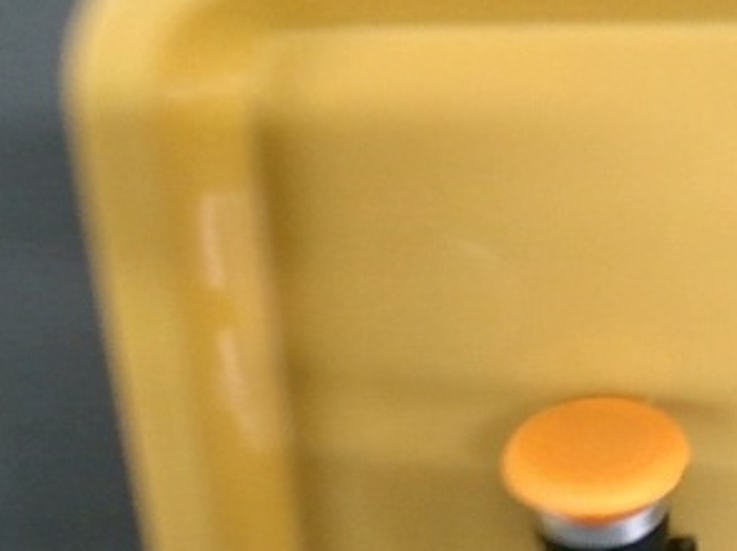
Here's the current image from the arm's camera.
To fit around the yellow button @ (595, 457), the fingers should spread 1.5 inches.
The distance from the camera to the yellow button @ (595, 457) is 7.9 inches.
